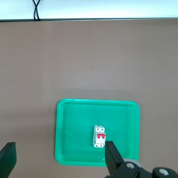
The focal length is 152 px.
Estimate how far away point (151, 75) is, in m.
0.634
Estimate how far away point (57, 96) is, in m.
0.632
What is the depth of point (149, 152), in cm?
62.2
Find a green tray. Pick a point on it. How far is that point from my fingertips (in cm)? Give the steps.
Where the fingertips would meet: pixel (60, 144), depth ≈ 16.4 cm
Green tray: pixel (57, 158), depth ≈ 60.3 cm
Ahead = object depth − fingertip depth = 60.3 − 16.4 = 43.9 cm
Right of the fingertips ≈ -3.9 cm
Down from the fingertips ≈ 21.9 cm
Total distance = √(ahead² + right² + down²) = √(43.9² + (-3.9)² + 21.9²) = 49.2 cm
